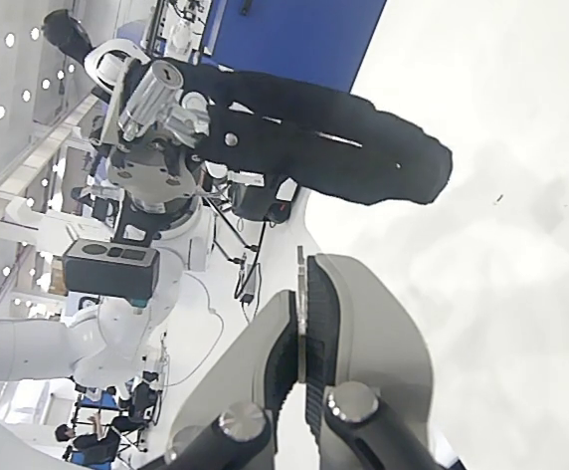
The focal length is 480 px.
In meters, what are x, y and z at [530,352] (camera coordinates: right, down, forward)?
(0.193, 0.090, 0.360)

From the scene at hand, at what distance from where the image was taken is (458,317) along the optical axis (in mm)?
445

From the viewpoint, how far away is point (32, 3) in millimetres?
6476

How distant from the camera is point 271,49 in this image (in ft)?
4.935

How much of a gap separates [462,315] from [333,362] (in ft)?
1.248

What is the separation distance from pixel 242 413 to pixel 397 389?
31 mm

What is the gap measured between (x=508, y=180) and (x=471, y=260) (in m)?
0.079

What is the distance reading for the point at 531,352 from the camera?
360 mm

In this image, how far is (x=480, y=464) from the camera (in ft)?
1.184

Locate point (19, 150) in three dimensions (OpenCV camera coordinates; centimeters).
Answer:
(-352.0, -115.1, 639.9)

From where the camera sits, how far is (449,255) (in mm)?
486

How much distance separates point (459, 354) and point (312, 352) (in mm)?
364

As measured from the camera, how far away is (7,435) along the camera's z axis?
1.589 ft

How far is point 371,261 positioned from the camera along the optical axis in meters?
0.616

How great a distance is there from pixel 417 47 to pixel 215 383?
2.265 ft

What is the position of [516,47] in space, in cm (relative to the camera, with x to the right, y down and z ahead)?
(23.5, -18.8, 49.3)

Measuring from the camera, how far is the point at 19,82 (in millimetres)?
6506
